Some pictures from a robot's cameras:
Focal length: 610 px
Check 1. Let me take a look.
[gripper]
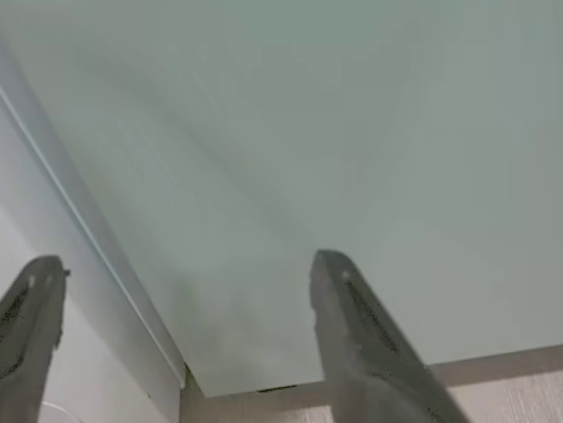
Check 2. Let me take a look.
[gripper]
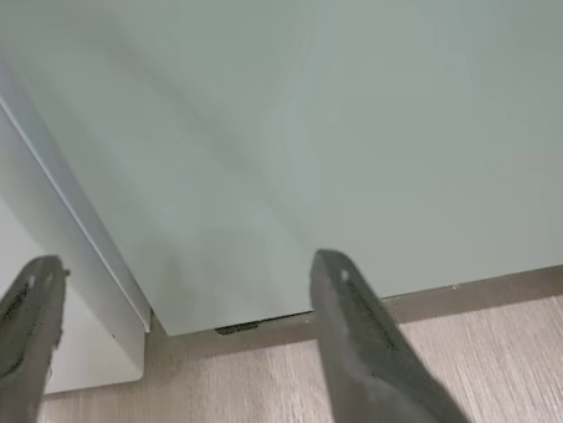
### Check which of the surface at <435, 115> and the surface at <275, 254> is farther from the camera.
surface at <275, 254>

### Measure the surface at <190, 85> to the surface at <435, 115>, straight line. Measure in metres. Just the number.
0.117

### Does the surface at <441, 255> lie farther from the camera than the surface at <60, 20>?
yes

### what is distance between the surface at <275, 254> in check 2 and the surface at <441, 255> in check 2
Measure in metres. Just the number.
0.106

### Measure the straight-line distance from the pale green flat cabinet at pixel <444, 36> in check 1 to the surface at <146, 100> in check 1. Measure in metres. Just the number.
0.110

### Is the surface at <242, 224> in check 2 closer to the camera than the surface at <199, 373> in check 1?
yes

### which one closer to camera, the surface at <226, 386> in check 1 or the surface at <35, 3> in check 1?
surface at <35, 3> in check 1

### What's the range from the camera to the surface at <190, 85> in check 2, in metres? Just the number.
0.254

